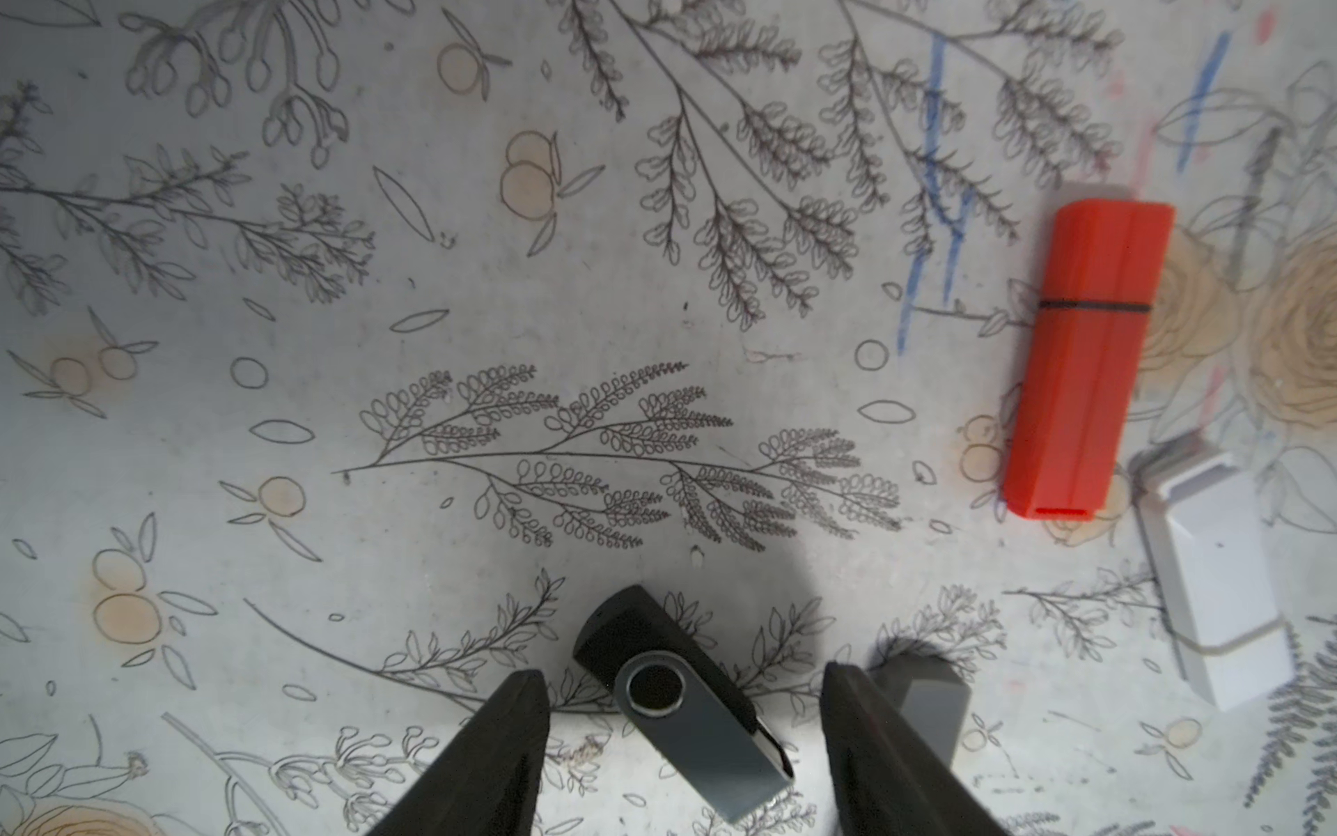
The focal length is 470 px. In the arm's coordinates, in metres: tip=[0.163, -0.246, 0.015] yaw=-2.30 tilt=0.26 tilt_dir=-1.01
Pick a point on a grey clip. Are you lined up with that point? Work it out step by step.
Grey clip: at (679, 716)
Spot straight below the gripper: (671, 681)
Gap right in the image ≈ 0.002 m
Gap up in the image ≈ -0.004 m
Image right, in the arm's axes = (cos(yaw), sin(yaw)) = (cos(-2.30), sin(-2.30)) = (-0.666, -0.746)
Image up, in the arm's axes = (-sin(yaw), cos(yaw)) = (0.746, -0.666)
Move = gap right × image right + gap up × image up = 0.002 × (-0.666, -0.746) + (-0.004) × (0.746, -0.666) = (-0.004, 0.001) m
Target = tip + move = (0.163, -0.246) + (-0.004, 0.001) = (0.159, -0.245) m
Distance to move = √((-0.004)² + 0.001²) = 0.004 m
Lined up (within 0.02 m)? 0.004 < 0.02, so yes
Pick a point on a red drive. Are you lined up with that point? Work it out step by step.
Red drive: at (1084, 361)
Spot straight below the gripper: (671, 681)
Gap right in the image ≈ 0.076 m
Gap up in the image ≈ 0.060 m
Image right, in the arm's axes = (cos(yaw), sin(yaw)) = (cos(-2.30), sin(-2.30)) = (-0.666, -0.746)
Image up, in the arm's axes = (-sin(yaw), cos(yaw)) = (0.746, -0.666)
Move = gap right × image right + gap up × image up = 0.076 × (-0.666, -0.746) + 0.060 × (0.746, -0.666) = (-0.006, -0.097) m
Target = tip + move = (0.163, -0.246) + (-0.006, -0.097) = (0.157, -0.343) m
Distance to move = √((-0.006)² + (-0.097)²) = 0.097 m
Lined up (within 0.02 m)? 0.097 ≥ 0.02, so no
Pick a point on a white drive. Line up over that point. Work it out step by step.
White drive: at (1214, 578)
Spot straight below the gripper: (671, 681)
Gap right in the image ≈ 0.111 m
Gap up in the image ≈ 0.019 m
Image right, in the arm's axes = (cos(yaw), sin(yaw)) = (cos(-2.30), sin(-2.30)) = (-0.666, -0.746)
Image up, in the arm's axes = (-sin(yaw), cos(yaw)) = (0.746, -0.666)
Move = gap right × image right + gap up × image up = 0.111 × (-0.666, -0.746) + 0.019 × (0.746, -0.666) = (-0.060, -0.095) m
Target = tip + move = (0.163, -0.246) + (-0.060, -0.095) = (0.103, -0.341) m
Distance to move = √((-0.060)² + (-0.095)²) = 0.112 m
Already lined up (within 0.02 m)? 0.112 ≥ 0.02, so no
